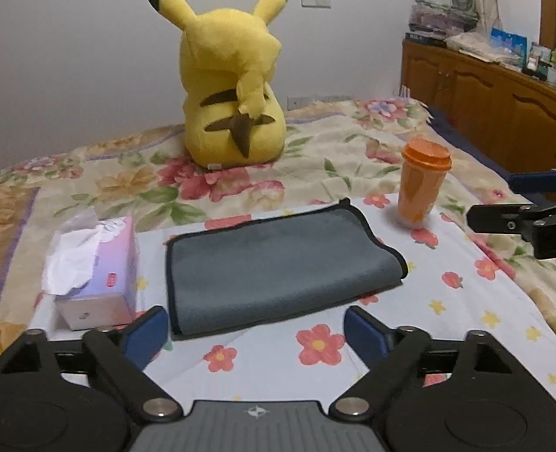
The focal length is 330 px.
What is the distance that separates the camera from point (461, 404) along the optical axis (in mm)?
54

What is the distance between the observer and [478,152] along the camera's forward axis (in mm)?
854

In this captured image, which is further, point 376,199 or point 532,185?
point 376,199

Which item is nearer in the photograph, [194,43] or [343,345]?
[343,345]

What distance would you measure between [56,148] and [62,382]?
1847 millimetres

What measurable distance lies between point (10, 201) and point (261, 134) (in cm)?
61.1

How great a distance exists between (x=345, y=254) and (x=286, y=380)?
0.196 metres

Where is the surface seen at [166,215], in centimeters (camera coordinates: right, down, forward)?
(-20.6, -2.1, 57.8)

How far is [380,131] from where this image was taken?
0.930m

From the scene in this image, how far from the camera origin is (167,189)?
63.4 centimetres

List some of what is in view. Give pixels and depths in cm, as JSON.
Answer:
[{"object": "tissue box", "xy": [99, 278], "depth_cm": 33.1}, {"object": "grey towel", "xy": [276, 265], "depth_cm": 42.5}, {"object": "white flowered cloth", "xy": [452, 326], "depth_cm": 35.3}, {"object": "wooden cabinet", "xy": [516, 107], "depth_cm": 108.2}, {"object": "yellow plush toy", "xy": [234, 91], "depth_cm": 64.2}, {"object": "orange lidded cup", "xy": [420, 181], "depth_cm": 46.3}]

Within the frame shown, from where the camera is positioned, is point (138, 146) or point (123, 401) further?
point (138, 146)

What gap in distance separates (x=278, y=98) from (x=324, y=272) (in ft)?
5.016

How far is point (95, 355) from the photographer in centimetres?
7.4

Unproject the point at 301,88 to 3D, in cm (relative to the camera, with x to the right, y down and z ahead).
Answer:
(13.9, -77.6, 172.7)

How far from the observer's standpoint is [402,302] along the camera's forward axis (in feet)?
1.276

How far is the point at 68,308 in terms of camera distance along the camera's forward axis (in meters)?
0.312

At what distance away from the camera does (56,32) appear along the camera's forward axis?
109.3 cm
